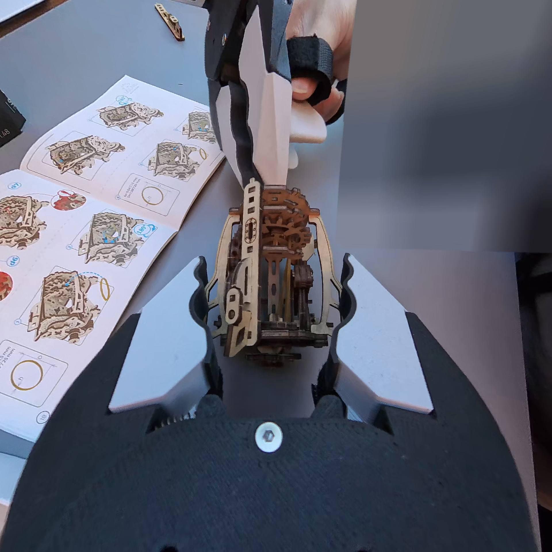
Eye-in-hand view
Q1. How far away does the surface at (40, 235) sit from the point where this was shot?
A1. 167 millimeters

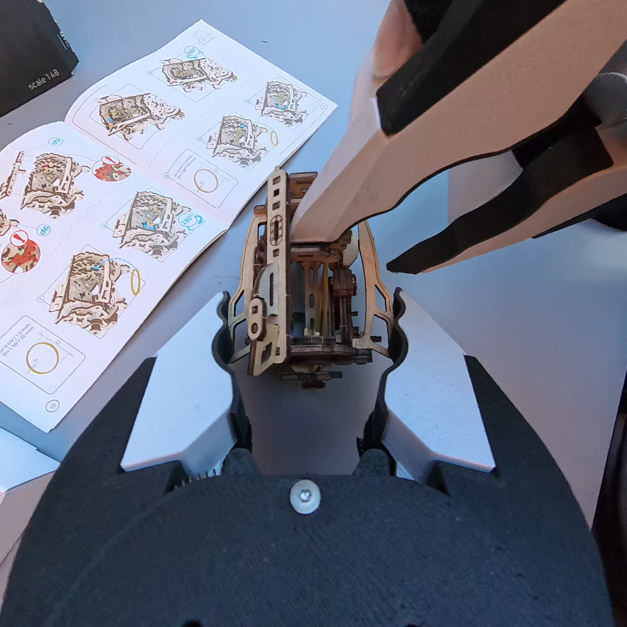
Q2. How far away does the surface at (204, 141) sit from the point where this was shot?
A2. 194 millimeters

